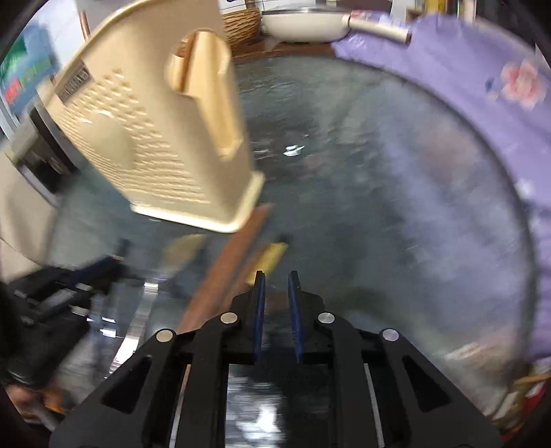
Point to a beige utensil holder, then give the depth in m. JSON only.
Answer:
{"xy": [155, 145], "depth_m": 0.083}

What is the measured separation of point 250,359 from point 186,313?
0.305 feet

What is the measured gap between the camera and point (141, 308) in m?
0.139

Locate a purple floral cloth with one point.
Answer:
(447, 69)

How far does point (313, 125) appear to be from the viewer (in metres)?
0.222

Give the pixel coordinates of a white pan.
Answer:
(303, 24)

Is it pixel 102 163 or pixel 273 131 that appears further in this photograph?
pixel 273 131

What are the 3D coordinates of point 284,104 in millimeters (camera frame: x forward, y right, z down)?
(257, 12, -160)

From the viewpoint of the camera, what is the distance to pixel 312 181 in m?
0.179

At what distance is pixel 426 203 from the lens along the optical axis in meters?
0.151

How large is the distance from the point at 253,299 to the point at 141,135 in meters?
0.092

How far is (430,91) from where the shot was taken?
0.860ft

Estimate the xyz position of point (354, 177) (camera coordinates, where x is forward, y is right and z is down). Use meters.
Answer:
(0.175, 0.070, -0.039)

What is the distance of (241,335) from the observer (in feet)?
0.229

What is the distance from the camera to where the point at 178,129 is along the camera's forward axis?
0.260ft

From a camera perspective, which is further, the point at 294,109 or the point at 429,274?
the point at 294,109

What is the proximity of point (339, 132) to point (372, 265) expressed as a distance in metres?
0.150

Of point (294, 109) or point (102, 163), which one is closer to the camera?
point (102, 163)

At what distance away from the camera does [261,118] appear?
0.798 ft

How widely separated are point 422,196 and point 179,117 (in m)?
0.191
